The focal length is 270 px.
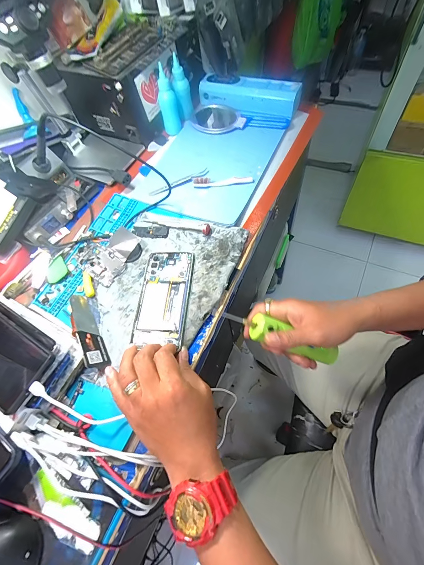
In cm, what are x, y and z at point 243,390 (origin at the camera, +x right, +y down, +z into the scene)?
(12.5, 42.7, 106.4)

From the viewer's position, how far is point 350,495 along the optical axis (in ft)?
1.409

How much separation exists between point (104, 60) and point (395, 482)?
738 mm

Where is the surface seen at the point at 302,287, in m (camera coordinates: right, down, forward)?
(0.485, 0.028, 1.456)

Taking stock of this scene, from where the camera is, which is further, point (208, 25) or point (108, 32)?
point (208, 25)

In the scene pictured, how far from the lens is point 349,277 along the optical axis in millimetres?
1369

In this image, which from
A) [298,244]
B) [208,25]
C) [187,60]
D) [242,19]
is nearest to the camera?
[187,60]

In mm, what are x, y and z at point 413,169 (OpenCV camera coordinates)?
(718, -403, 965)

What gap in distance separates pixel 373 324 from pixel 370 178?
3.033 ft

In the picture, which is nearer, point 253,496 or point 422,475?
point 422,475

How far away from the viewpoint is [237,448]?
3.198 ft

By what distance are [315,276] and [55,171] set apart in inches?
48.81

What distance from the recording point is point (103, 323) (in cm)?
39.6

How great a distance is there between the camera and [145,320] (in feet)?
1.257

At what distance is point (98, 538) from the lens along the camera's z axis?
0.286m

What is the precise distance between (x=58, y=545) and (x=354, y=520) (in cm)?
40.5

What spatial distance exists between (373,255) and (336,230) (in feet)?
0.678

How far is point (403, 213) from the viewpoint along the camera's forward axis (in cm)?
112.6

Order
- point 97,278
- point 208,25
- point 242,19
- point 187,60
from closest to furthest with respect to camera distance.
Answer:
point 97,278
point 187,60
point 208,25
point 242,19

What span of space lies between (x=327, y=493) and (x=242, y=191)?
53.1 centimetres

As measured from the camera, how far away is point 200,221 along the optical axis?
1.471 ft

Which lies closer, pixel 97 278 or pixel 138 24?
pixel 97 278

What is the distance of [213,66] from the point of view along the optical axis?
0.780m
